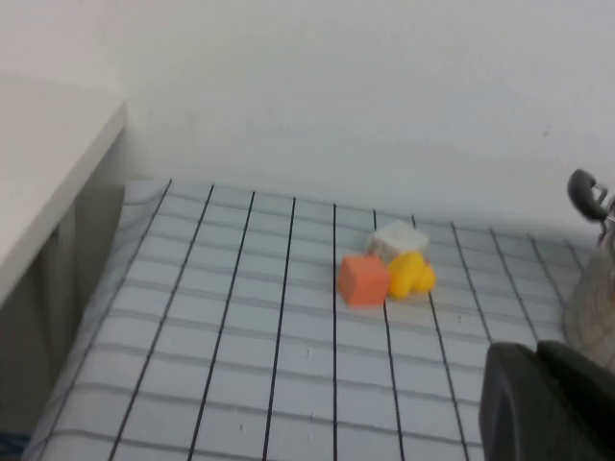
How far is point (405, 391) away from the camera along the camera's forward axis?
45.8cm

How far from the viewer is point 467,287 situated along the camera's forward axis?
1.968 feet

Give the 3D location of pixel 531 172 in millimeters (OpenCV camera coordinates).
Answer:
(270, -79, 693)

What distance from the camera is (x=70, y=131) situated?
579 mm

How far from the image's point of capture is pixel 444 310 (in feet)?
1.831

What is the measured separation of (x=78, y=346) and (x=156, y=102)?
1.001ft

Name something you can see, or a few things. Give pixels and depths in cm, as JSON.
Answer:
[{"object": "pale ledge", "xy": [43, 173], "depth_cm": 50.4}]

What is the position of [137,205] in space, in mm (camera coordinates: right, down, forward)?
(-184, -37, 645)

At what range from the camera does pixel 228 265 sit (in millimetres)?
556

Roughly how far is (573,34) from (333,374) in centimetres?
43.3

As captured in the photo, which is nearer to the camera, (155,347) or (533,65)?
(155,347)

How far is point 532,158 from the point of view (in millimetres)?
683

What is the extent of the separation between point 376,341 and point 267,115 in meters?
0.296

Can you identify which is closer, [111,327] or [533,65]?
[111,327]

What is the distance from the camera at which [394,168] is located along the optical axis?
692mm

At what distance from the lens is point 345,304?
0.536 m

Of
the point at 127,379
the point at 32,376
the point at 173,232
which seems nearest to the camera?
the point at 127,379

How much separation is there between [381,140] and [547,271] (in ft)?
0.779
